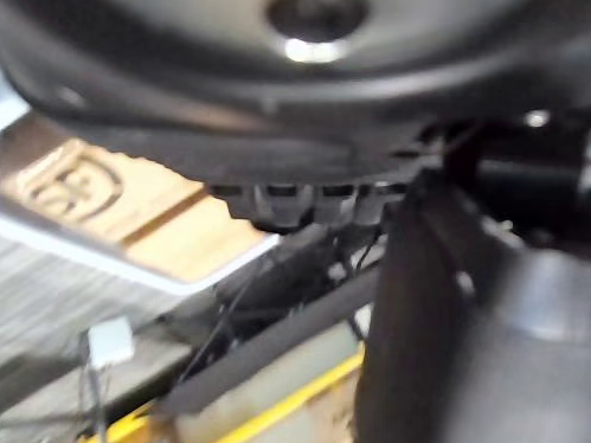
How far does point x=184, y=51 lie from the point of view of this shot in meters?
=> 0.046
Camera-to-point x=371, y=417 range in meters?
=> 0.061
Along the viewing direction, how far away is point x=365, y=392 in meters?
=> 0.064
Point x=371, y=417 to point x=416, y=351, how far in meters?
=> 0.019
